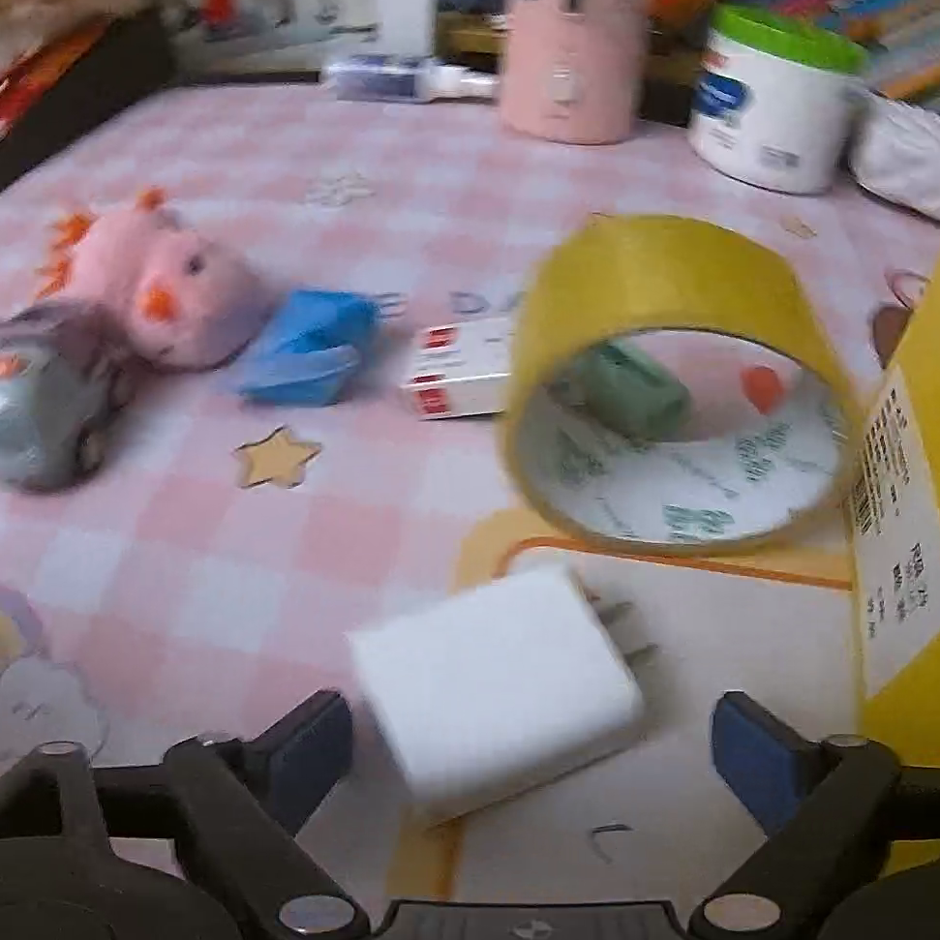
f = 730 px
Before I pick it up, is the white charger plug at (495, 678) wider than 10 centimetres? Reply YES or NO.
NO
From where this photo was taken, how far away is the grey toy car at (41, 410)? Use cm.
Roughly 17.8 centimetres from the viewpoint.
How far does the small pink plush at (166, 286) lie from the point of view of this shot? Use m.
I'd estimate 0.204 metres.
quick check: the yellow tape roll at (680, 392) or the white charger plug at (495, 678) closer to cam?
The closer one is the white charger plug.
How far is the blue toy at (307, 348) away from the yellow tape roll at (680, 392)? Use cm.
~11.9 centimetres
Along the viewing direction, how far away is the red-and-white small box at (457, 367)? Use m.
It's roughly 0.217 metres from the lens.
